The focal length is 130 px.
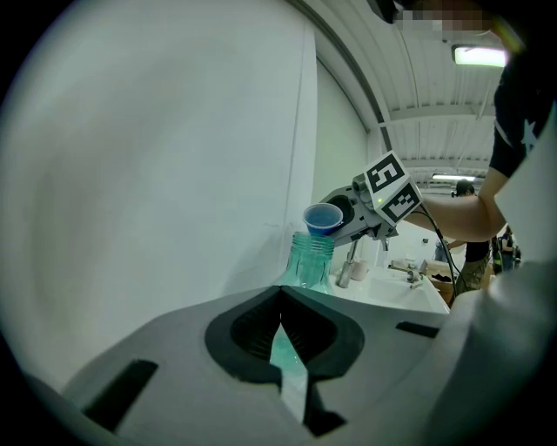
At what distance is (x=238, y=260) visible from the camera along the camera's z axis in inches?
9.46

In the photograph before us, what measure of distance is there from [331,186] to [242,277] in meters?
0.722

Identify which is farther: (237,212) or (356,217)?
(237,212)

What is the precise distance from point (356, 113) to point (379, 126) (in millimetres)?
617

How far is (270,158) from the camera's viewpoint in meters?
0.269

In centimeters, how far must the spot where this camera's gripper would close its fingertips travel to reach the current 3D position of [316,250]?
7.6

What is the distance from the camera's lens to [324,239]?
17.5cm

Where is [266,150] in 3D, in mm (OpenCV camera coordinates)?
(-27, -156, 262)

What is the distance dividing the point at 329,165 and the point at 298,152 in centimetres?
50.6

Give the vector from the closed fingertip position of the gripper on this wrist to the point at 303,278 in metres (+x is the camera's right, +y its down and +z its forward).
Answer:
(0.025, 0.024, 0.060)

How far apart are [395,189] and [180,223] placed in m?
0.301

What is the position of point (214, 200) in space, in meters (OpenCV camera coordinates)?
(-0.108, -0.036, 0.204)

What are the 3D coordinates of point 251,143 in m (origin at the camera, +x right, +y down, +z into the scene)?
(-0.055, -0.159, 0.238)

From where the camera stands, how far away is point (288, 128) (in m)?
0.297

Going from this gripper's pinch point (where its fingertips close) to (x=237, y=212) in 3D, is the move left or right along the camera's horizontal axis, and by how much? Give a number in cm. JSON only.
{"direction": "left", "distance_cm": 8.5}

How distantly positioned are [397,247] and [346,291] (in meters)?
3.270

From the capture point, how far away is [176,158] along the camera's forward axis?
15.6 centimetres

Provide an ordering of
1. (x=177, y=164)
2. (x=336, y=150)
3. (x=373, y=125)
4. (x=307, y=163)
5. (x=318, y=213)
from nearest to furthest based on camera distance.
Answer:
1. (x=177, y=164)
2. (x=318, y=213)
3. (x=307, y=163)
4. (x=336, y=150)
5. (x=373, y=125)

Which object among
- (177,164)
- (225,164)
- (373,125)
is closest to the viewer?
(177,164)

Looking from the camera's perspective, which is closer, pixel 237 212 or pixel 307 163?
pixel 237 212

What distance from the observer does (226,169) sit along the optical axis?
21.2 cm

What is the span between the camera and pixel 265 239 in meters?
0.277

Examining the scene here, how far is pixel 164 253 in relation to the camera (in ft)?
0.515

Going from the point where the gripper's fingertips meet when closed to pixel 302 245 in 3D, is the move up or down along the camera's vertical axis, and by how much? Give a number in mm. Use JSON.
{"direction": "up", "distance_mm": 22}

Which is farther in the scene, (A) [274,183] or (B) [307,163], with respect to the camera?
(B) [307,163]

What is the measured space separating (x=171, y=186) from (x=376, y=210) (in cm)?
29.0

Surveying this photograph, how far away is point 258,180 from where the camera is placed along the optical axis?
0.837 ft
